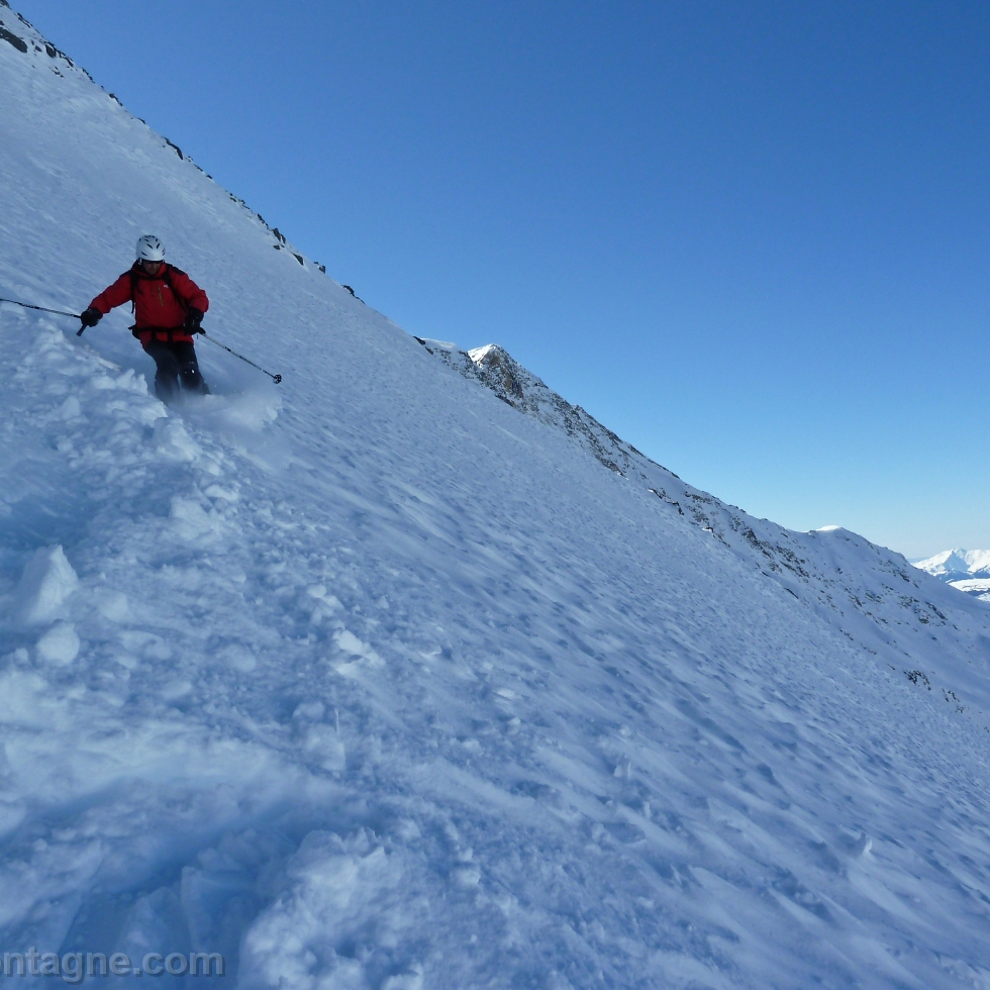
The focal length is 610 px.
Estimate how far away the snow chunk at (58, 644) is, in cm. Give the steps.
Edge pixels: (36, 644), (80, 644)
Actual size ≈ 20.5 cm
Size in the image = 80 - 36 = 44 px
Distance from the camera = focal length · actual size / size in the image = 610 · 20.5 / 44 = 284.2 cm
